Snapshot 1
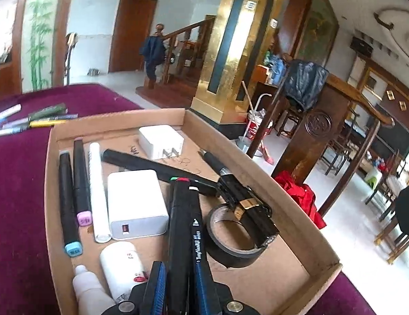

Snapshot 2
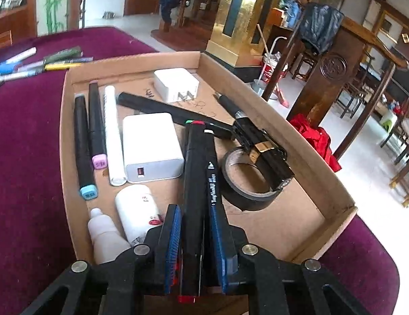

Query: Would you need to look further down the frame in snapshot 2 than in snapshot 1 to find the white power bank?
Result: No.
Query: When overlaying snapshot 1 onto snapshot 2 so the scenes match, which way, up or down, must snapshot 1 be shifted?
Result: Up.
